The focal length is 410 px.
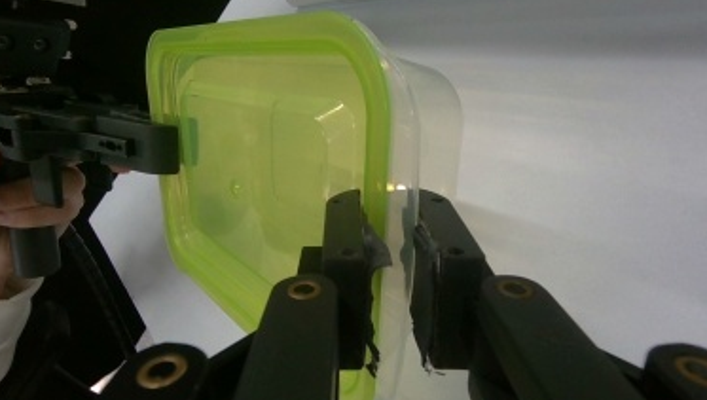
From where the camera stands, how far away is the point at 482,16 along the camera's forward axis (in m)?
0.227

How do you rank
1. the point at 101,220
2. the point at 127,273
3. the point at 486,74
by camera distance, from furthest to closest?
the point at 101,220
the point at 127,273
the point at 486,74

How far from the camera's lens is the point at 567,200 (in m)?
0.159

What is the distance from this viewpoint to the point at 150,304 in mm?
315

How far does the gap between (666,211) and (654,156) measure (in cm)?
2.1

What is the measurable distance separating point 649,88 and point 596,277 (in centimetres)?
7.7

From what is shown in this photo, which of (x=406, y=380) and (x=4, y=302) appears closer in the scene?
(x=406, y=380)

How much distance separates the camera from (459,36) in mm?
231

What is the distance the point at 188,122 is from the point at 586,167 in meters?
0.172

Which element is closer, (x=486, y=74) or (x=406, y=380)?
(x=406, y=380)

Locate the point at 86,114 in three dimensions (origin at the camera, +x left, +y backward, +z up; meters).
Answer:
(0.141, -0.215, 0.045)

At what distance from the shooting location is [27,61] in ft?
0.719

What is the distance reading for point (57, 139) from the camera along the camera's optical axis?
199 millimetres

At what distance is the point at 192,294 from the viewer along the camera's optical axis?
0.286m

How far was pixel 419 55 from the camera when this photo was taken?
9.66 inches

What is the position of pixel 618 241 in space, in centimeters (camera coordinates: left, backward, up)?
(-9.2, -14.3, -1.4)

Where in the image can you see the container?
(271,152)

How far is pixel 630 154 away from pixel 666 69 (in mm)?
37
